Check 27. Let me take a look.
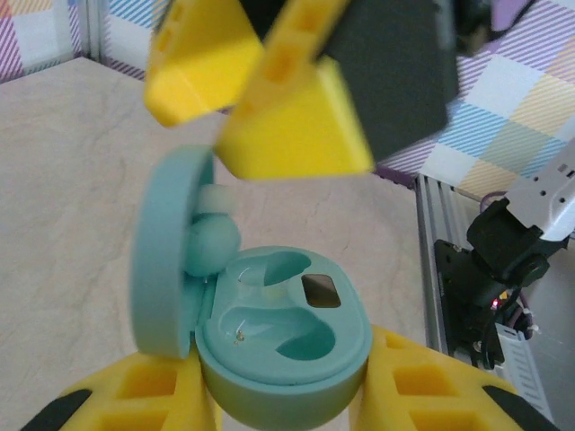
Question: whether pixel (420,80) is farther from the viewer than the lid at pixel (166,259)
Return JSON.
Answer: {"estimate": true}

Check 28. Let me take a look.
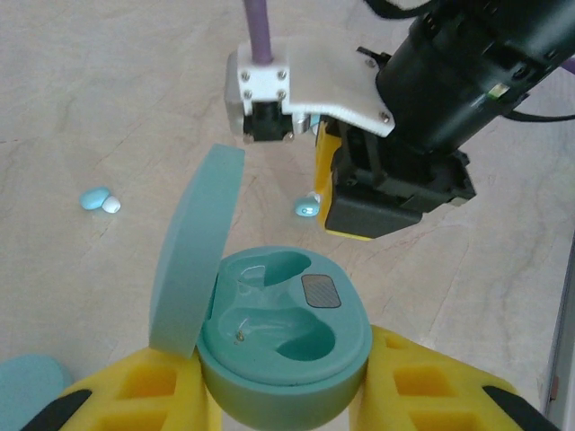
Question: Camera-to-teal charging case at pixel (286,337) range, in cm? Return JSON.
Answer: {"estimate_cm": 7.9}

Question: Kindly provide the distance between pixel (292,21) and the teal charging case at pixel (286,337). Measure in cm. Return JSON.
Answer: {"estimate_cm": 44.3}

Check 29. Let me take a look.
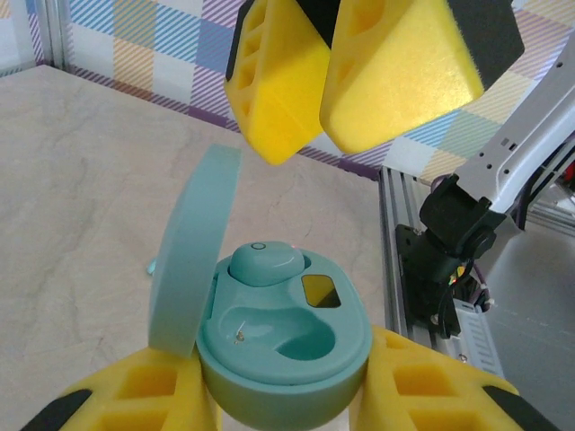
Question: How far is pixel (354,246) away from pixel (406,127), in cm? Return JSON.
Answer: {"estimate_cm": 44.5}

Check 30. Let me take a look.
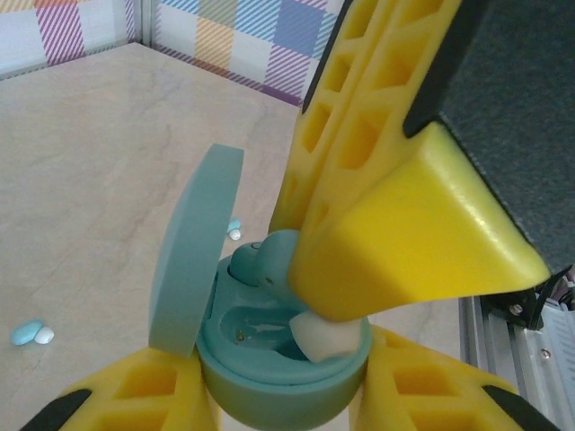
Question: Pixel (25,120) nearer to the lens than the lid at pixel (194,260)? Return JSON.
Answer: {"estimate": false}

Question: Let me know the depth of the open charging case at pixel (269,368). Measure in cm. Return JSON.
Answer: {"estimate_cm": 6.3}

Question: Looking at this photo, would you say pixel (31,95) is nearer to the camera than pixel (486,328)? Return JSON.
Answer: {"estimate": false}

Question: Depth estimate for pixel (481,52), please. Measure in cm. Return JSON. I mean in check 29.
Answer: {"estimate_cm": 8.4}

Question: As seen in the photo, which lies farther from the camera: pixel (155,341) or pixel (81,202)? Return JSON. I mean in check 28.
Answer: {"estimate": "pixel (81,202)"}

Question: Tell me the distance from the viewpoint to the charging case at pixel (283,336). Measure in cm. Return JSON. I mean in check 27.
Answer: {"estimate_cm": 7.8}

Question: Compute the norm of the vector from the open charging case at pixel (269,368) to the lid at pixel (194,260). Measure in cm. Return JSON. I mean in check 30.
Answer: {"estimate_cm": 2.4}

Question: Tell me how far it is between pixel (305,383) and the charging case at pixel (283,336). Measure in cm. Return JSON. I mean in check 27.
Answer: {"estimate_cm": 1.6}

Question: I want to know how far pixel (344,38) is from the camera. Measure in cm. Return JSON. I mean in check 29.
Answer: {"estimate_cm": 8.6}

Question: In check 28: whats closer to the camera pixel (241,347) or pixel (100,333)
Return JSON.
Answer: {"estimate": "pixel (241,347)"}

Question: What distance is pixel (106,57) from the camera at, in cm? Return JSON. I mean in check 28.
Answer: {"estimate_cm": 33.9}

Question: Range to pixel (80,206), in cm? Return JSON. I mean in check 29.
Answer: {"estimate_cm": 43.5}

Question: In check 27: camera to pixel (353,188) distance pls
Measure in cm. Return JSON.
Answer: {"estimate_cm": 62.6}

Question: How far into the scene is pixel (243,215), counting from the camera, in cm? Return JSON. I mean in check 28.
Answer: {"estimate_cm": 28.5}

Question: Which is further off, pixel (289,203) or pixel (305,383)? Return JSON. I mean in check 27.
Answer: {"estimate": "pixel (289,203)"}

